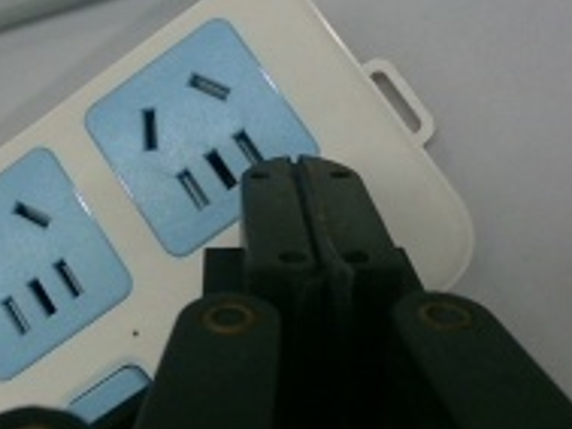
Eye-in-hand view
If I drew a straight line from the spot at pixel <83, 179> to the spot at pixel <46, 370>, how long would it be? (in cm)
3.7 centimetres.

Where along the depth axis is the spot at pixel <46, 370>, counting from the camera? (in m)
0.124 metres.

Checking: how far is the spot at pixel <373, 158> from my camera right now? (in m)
0.120 metres.

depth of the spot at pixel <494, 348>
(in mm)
69 millimetres.

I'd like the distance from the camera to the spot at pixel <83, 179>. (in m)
0.124 metres.

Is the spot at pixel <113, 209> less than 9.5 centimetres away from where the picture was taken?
No.

